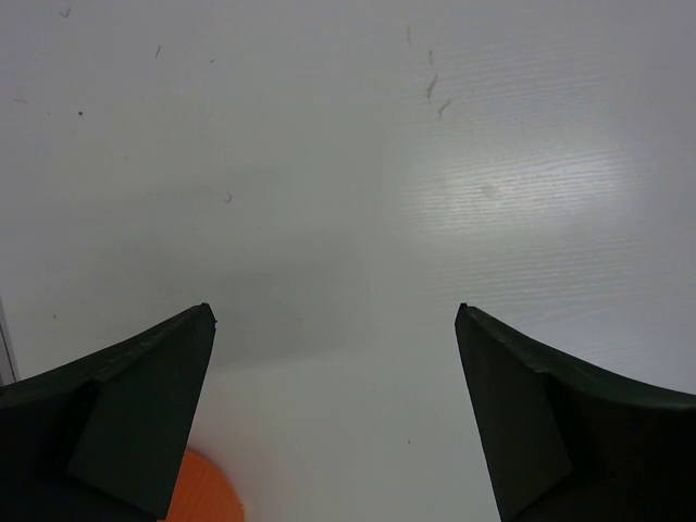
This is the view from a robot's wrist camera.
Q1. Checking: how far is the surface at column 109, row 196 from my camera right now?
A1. 31.7 cm

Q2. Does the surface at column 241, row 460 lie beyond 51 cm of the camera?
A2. No

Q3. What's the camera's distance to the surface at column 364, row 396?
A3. 33.7 cm

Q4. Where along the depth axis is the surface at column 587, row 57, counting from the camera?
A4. 30.4 cm

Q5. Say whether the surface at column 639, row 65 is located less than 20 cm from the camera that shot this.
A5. No

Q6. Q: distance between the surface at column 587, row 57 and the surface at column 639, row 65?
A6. 3.9 cm

